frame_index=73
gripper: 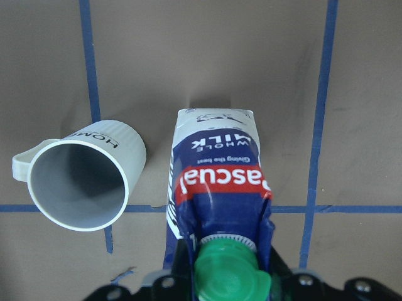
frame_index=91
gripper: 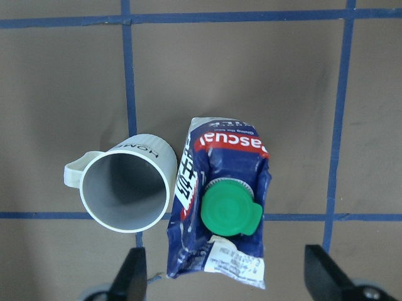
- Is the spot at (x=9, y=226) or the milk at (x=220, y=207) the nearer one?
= milk at (x=220, y=207)
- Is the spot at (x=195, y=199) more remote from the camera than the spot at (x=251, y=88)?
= No
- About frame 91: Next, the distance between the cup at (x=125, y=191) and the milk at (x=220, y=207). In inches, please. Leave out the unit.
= 8.2
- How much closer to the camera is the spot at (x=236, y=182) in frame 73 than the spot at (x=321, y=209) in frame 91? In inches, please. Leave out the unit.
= 8.7
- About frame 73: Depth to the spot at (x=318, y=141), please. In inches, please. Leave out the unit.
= 12.6
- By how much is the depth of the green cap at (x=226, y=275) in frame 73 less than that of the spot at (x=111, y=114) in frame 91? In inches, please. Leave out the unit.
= 8.7
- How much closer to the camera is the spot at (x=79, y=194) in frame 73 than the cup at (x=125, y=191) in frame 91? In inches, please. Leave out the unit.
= 2.1
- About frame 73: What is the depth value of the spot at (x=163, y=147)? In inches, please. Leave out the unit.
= 12.9
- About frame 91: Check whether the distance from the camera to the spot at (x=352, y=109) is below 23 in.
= Yes
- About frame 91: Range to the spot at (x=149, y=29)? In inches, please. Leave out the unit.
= 12.7
